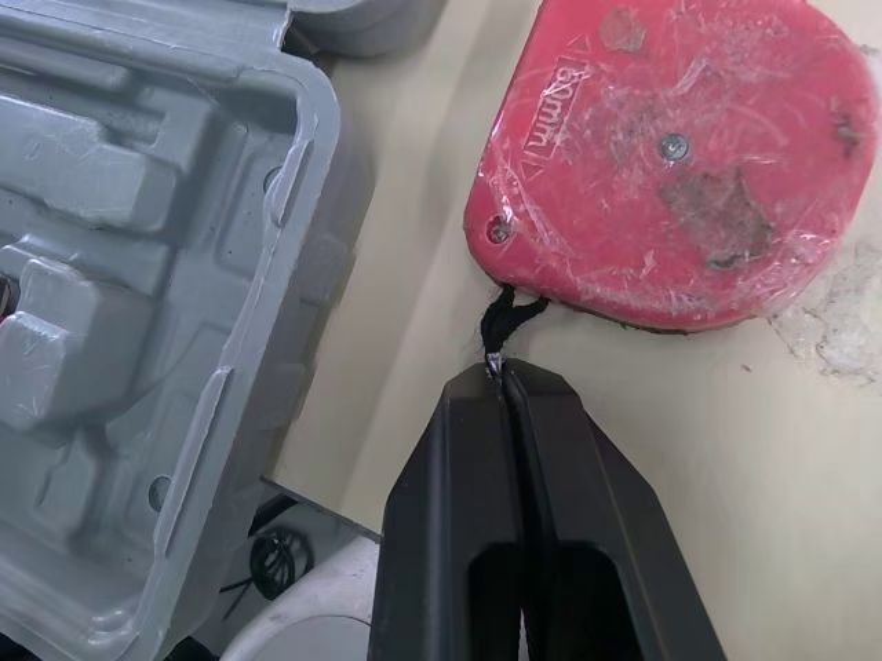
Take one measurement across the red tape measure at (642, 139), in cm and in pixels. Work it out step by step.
True span ~ 5.5 cm
Edges: (505, 96), (856, 206)
Apparent span = sqrt((856 - 505)**2 + (206 - 96)**2) = 368 px
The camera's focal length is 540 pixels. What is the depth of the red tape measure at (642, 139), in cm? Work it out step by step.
Depth = focal length * true span / apparent span = 540 * 5.5 / 368 = 8.1 cm
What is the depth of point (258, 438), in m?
0.097
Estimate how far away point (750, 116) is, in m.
0.082
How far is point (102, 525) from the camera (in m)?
0.113
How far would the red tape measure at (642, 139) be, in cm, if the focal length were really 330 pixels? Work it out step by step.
Depth = focal length * true span / apparent span = 330 * 5.5 / 368 = 4.9 cm
